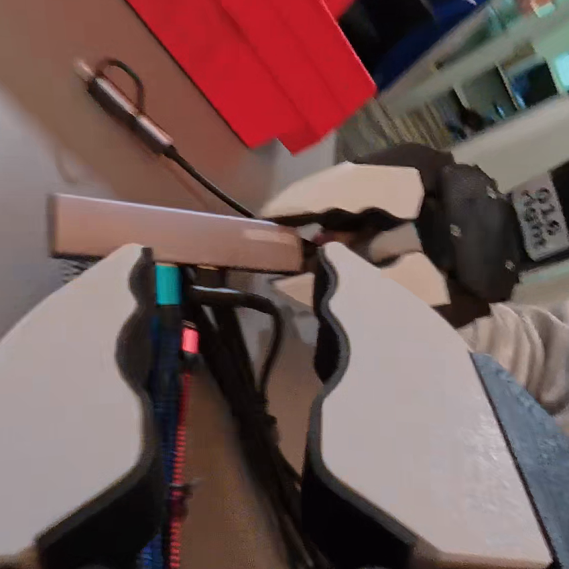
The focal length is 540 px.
Give me the depth of the point at (120,115). Report lengths in centimetres. 28.0 cm
need distance the point at (553,187) to the point at (315,56)
Report lengths in centimetres. 15.8 cm
I wonder if the point at (363,6) is further away from the camera than the point at (506,238). Yes or no? yes
From the camera, how far is the point at (553,187)? Report lengths in centimetres. 27.7 cm
What is the depth value of the point at (315,56)? Report lengths in centimetres. 33.8 cm
Which one is more distant from the lens: the point at (200,267) or the point at (220,541)? the point at (220,541)
How far from the point at (220,541) is the point at (120,115)? Report lengths in centimetres. 21.8 cm
